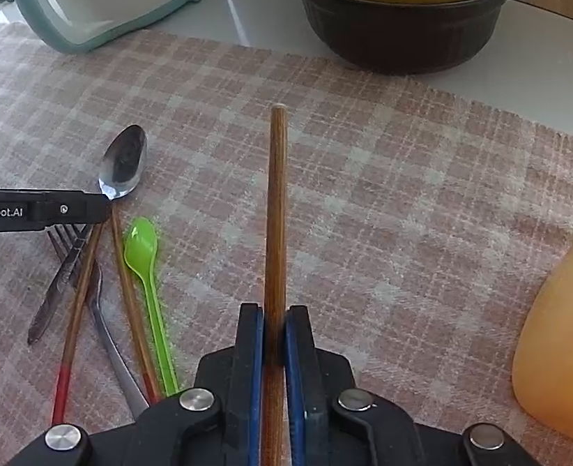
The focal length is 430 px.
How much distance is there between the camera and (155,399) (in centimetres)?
21.7

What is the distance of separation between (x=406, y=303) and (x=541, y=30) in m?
0.267

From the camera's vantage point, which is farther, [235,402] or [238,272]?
[238,272]

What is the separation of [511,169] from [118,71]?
0.328 meters

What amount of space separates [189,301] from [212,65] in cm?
19.2

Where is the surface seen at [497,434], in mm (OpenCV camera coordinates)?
(41, 40, 70)

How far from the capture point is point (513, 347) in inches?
7.83

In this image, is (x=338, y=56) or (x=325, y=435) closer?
(x=325, y=435)

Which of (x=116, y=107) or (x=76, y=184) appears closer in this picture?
(x=76, y=184)

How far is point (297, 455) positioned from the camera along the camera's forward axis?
0.239 ft

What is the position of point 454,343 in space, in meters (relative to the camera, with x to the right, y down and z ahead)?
(0.087, 0.058, 0.206)

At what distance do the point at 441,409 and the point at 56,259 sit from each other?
26.2cm

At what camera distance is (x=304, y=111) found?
0.285m

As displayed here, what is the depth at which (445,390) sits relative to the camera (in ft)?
0.647

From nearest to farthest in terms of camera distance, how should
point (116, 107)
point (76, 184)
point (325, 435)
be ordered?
point (325, 435)
point (76, 184)
point (116, 107)

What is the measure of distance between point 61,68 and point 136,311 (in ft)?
0.930

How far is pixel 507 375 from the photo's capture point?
0.634ft

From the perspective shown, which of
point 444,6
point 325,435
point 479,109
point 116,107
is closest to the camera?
point 325,435

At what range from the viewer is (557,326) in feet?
0.458

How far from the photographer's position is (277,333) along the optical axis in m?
0.123

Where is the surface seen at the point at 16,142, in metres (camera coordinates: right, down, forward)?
(-0.251, -0.081, 0.335)

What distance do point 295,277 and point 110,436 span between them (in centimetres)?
17.0

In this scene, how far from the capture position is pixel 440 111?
0.267 metres
